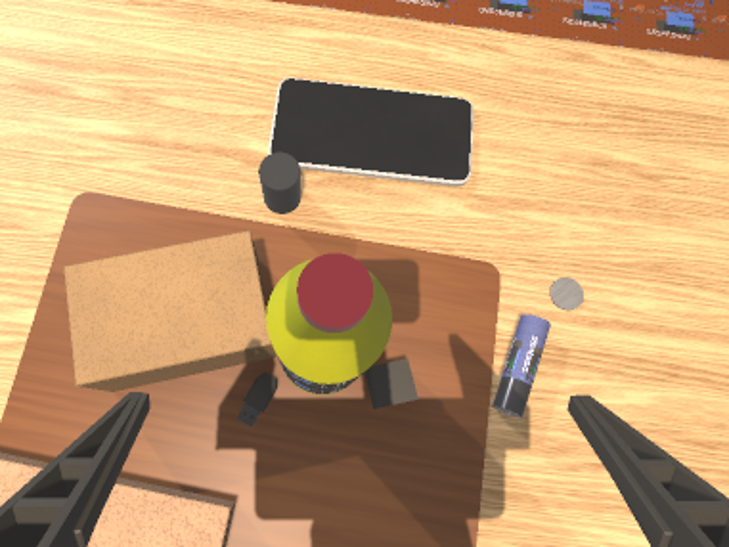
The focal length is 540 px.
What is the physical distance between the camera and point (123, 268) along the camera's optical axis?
0.327m

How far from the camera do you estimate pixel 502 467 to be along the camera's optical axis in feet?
1.259

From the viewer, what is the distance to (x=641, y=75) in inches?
19.05

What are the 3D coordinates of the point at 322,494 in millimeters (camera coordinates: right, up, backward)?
(-30, -150, -365)

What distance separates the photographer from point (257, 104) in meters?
0.440

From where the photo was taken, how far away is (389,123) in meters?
0.438

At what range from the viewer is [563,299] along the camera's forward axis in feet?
1.377

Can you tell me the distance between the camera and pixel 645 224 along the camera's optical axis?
446 mm

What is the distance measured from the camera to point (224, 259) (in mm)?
336

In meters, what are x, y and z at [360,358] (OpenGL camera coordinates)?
(-0.003, -0.039, -0.251)
